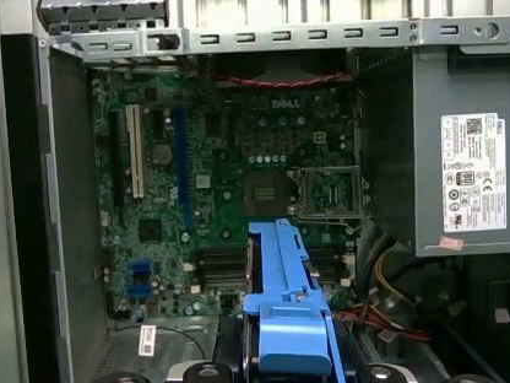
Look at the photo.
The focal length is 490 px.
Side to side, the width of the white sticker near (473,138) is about 0.042 m.
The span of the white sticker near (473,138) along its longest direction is 0.076 m.
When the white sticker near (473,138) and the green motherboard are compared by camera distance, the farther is the green motherboard.
